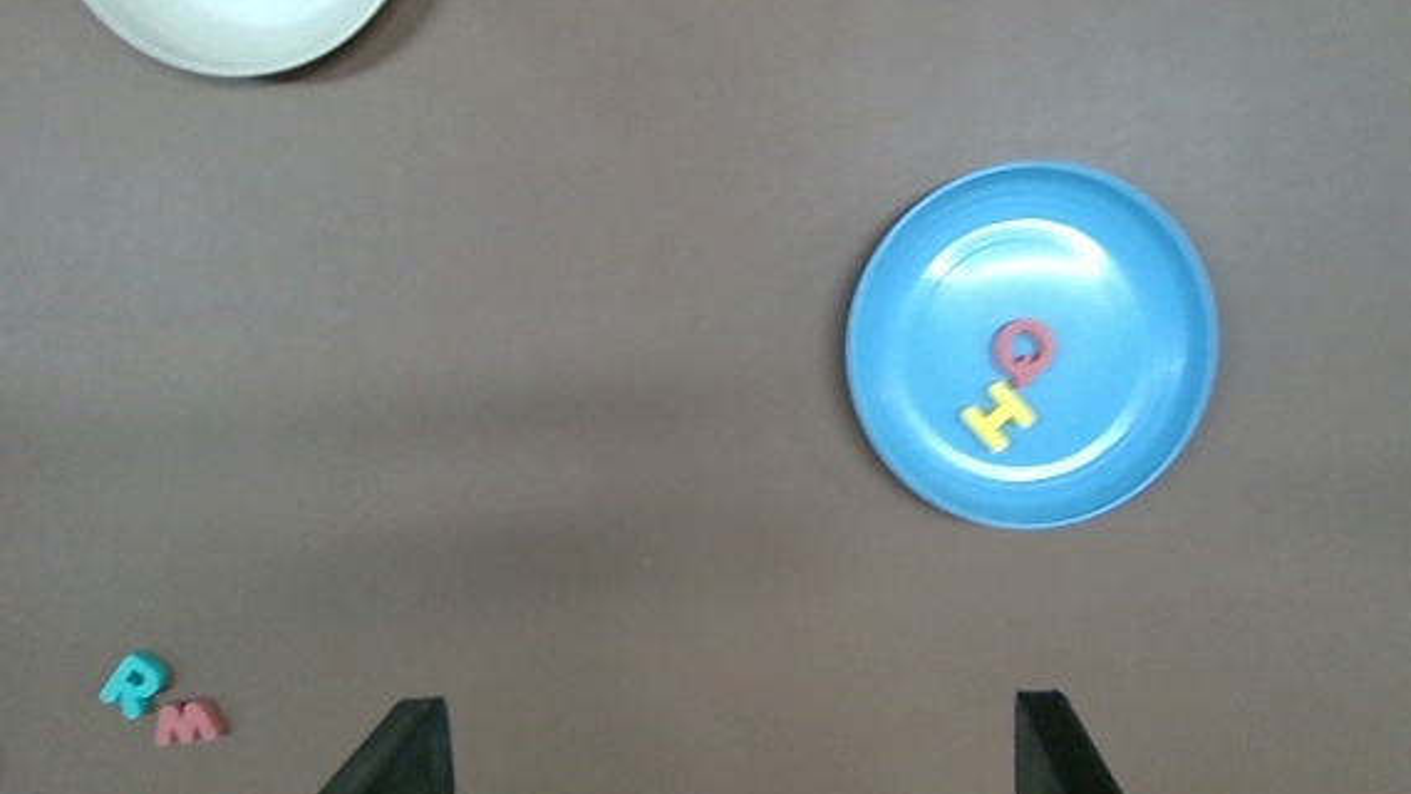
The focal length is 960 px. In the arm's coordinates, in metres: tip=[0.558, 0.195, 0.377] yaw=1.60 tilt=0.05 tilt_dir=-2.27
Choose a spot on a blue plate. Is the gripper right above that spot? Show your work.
Blue plate: at (1032, 318)
Where the gripper would land: (797, 407)
Error right in the picture ~ 0.130 m
Error up in the picture ~ 0.048 m
Picture right, in the arm's axes = (cos(yaw), sin(yaw)) = (cos(1.60), sin(1.60)) = (-0.029, 1.000)
Picture up, in the arm's axes = (-sin(yaw), cos(yaw)) = (-1.000, -0.029)
Move = error right * picture right + error up * picture up = 0.130 * (-0.029, 1.000) + 0.048 * (-1.000, -0.029) = (-0.052, 0.129) m
Goal = tip + move = (0.558, 0.195) + (-0.052, 0.129) = (0.506, 0.324) m
Distance to move = sqrt((-0.052)**2 + 0.129**2) = 0.139 m
Lined up (within 0.02 m)? 0.139 >= 0.02, so no
